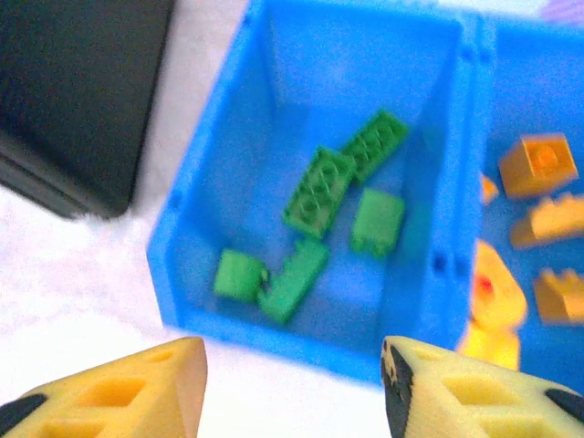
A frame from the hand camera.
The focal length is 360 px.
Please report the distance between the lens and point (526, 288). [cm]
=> 27.1 cm
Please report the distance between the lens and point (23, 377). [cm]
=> 27.8 cm
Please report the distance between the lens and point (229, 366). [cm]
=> 27.1 cm
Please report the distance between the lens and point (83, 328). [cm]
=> 28.8 cm
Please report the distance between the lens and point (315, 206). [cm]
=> 26.6 cm
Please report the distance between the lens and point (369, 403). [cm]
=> 25.6 cm
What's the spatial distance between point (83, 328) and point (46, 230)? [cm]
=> 9.9 cm
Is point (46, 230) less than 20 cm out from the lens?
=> no
